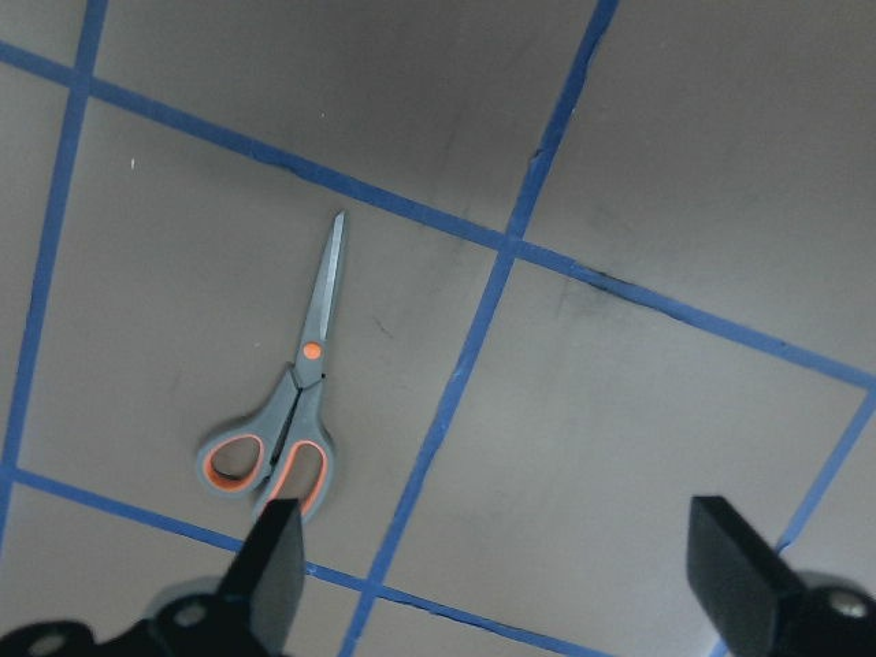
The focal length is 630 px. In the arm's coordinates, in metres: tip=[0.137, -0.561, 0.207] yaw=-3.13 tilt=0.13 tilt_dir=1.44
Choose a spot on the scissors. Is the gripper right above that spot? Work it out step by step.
Scissors: pixel (288, 424)
Spot straight below the gripper: (470, 345)
Gap right in the picture: about -0.108 m
Gap up in the picture: about -0.048 m
Picture right, in the arm's axes = (cos(yaw), sin(yaw)) = (cos(-3.13), sin(-3.13)) = (-1.000, -0.012)
Picture up, in the arm's axes = (-sin(yaw), cos(yaw)) = (0.012, -1.000)
Move = gap right * picture right + gap up * picture up = -0.108 * (-1.000, -0.012) + (-0.048) * (0.012, -1.000) = (0.107, 0.049) m
Target = tip + move = (0.137, -0.561) + (0.107, 0.049) = (0.244, -0.512) m
Length of the move = sqrt(0.107^2 + 0.049^2) = 0.118 m
Lined up (within 0.02 m)? 0.118 >= 0.02, so no
